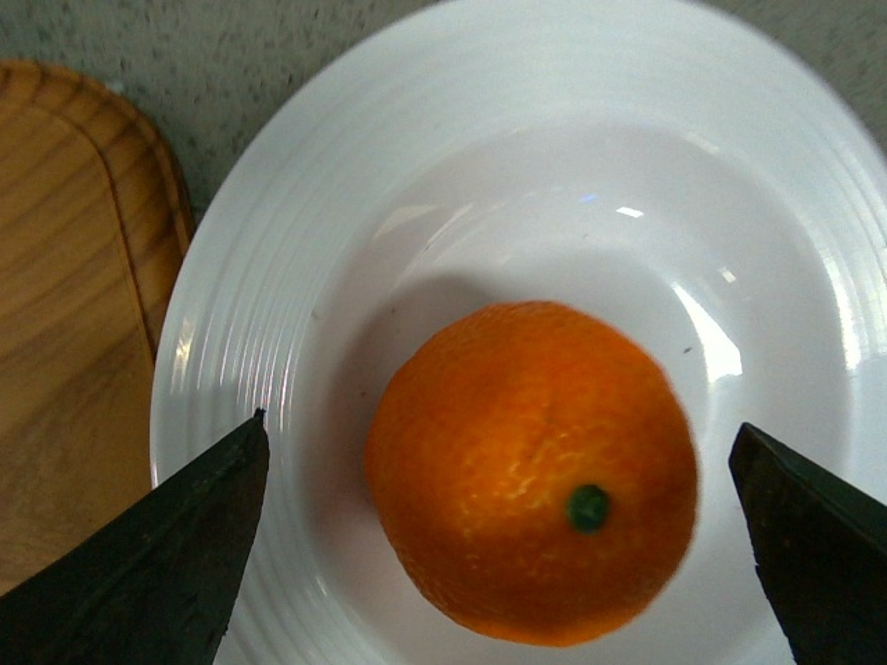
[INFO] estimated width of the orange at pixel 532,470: 2.4 inches.
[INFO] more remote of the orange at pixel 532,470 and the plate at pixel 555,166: The plate.
